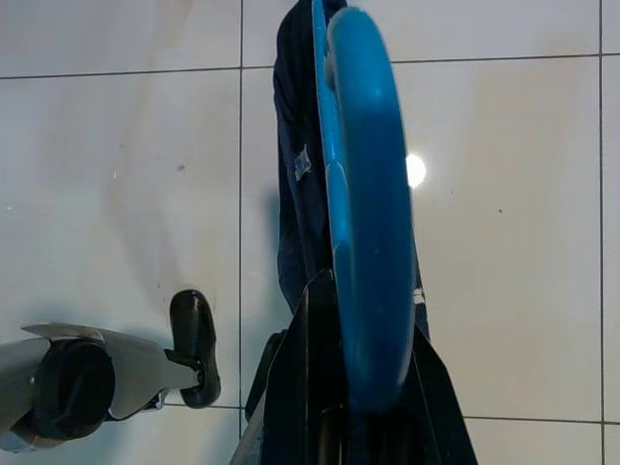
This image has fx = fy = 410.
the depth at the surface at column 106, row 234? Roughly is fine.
Approx. 699mm
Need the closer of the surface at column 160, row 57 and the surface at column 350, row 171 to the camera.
The surface at column 350, row 171
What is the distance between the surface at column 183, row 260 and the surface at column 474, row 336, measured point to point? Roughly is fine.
Approx. 501mm
